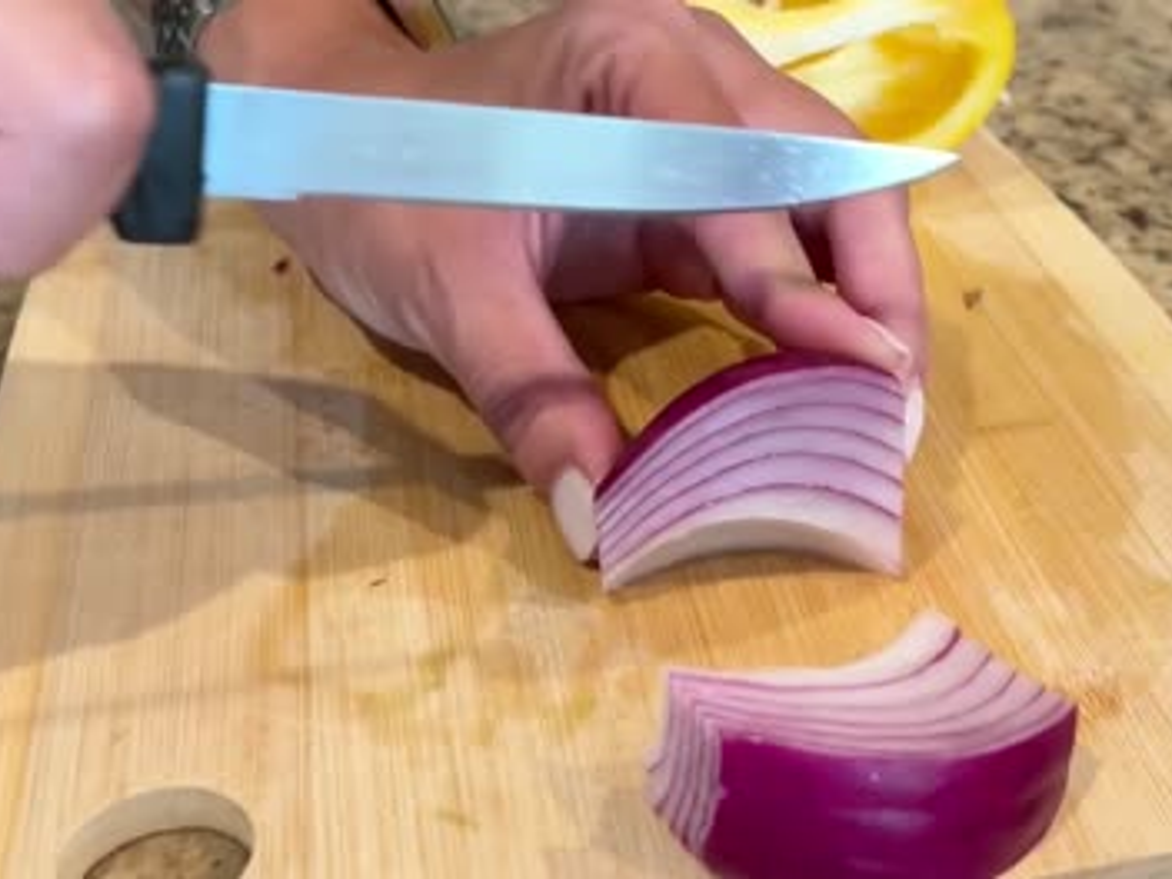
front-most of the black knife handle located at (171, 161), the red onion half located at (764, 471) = the black knife handle
